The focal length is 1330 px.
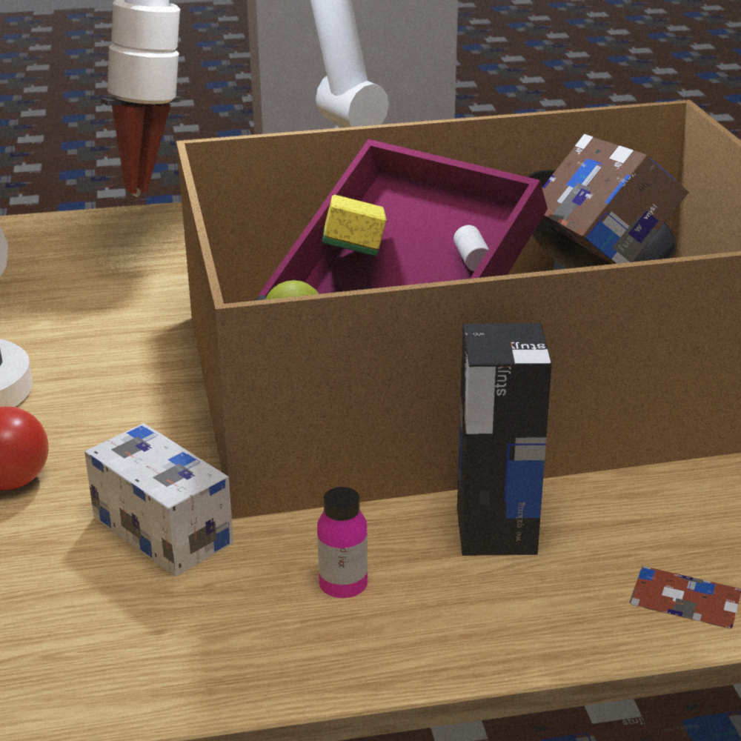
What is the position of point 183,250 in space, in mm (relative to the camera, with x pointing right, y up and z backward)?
(-243, 157, -1724)

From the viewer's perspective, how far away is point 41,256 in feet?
5.61

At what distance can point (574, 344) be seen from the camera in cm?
120.8

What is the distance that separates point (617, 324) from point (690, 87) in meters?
3.69

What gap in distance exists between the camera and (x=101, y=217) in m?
1.81

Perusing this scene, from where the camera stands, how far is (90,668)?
1060 millimetres

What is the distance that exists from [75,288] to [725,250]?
0.78 meters

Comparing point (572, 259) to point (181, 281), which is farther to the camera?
point (181, 281)

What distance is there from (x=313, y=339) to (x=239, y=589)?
0.736 feet

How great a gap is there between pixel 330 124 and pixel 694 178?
7.687 feet

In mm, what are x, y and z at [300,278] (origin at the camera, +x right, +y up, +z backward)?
(-74, 96, -1393)

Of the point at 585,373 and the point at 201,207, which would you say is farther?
the point at 201,207

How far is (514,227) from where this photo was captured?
1314 mm

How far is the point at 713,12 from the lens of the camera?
17.905ft

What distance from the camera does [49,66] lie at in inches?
193.28

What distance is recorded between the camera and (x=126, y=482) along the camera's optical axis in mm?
1155

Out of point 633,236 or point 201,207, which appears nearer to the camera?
point 633,236
